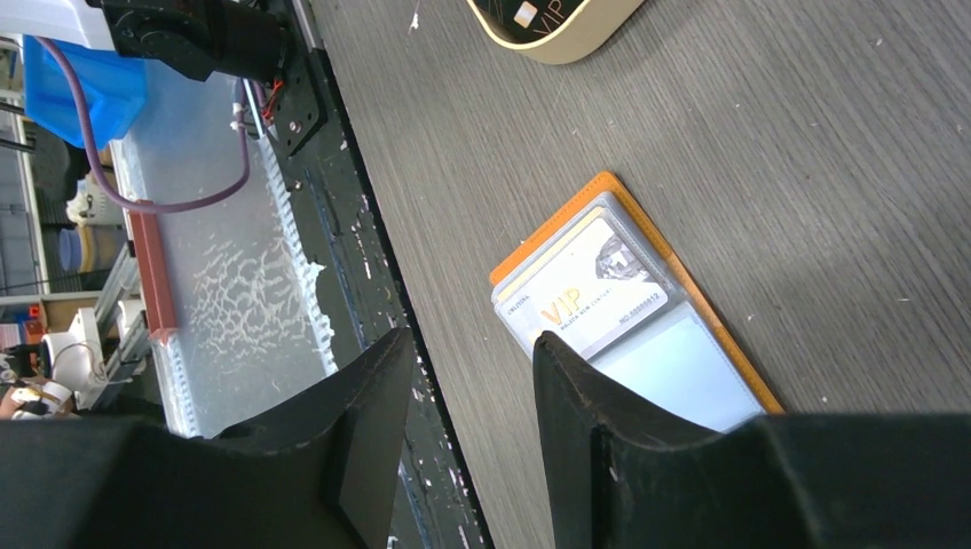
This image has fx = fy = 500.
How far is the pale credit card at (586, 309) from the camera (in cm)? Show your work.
Actual span ~ 5.9 cm
Endpoints: (544, 255), (612, 341)
Span in the image = sqrt((612 - 544)**2 + (341 - 255)**2) = 110 px
Depth = focal length * actual span / span in the image = 500 * 5.9 / 110 = 26.8 cm
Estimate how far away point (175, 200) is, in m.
0.686
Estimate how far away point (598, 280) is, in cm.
25.7
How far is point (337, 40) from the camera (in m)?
0.426
